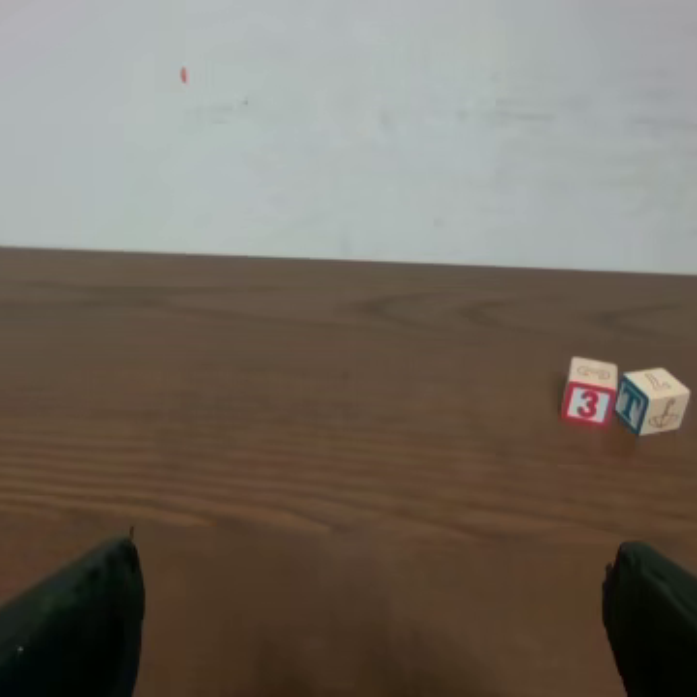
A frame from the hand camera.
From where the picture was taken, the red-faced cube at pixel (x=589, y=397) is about 39.6 centimetres away.
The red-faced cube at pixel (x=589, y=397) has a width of 3.0 centimetres.
